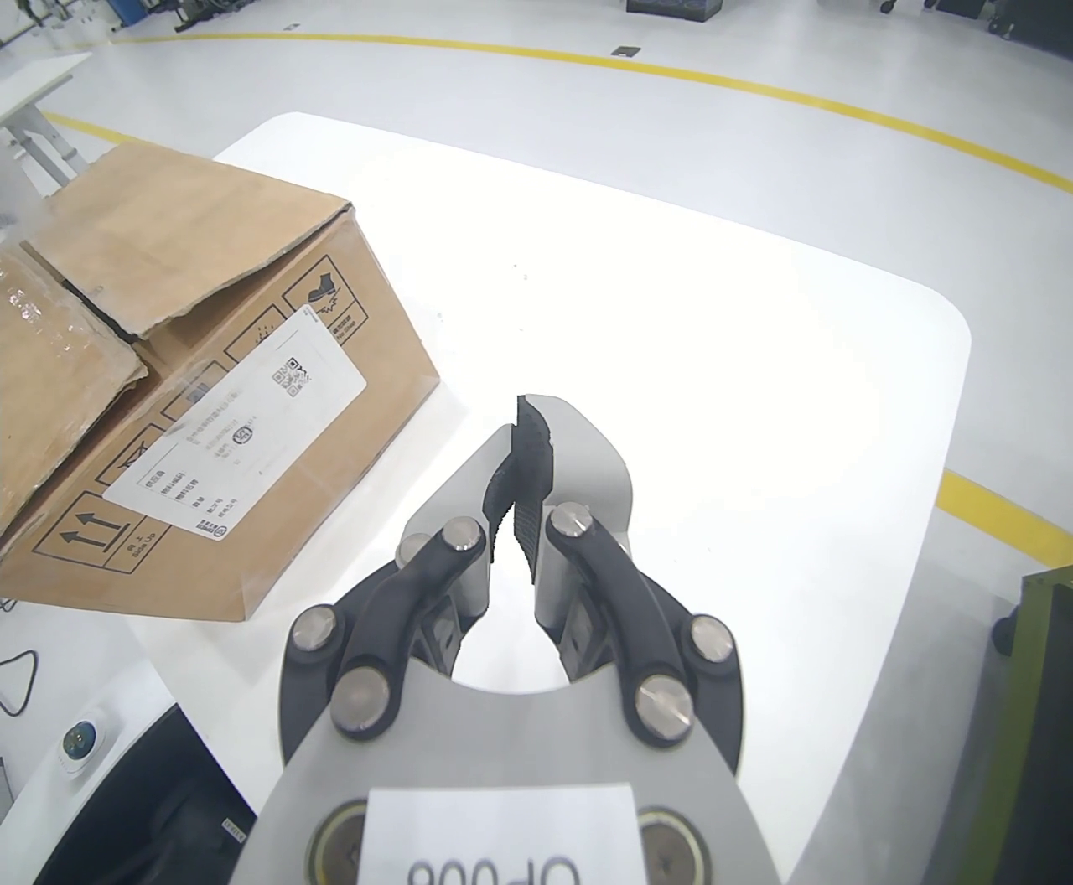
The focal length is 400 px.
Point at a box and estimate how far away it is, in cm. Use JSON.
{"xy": [236, 360], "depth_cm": 20.3}
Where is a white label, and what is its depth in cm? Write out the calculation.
Position in the image: (229, 450)
Edges: (157, 519), (339, 347)
Apparent span = sqrt((339 - 157)^2 + (519 - 347)^2) = 250 px
True span ≈ 13.2 cm
Distance = focal length * true span / apparent span = 400 * 13.2 / 250 = 21.1 cm
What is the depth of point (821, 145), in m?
1.35
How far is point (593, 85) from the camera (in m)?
1.72
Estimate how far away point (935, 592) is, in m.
0.72
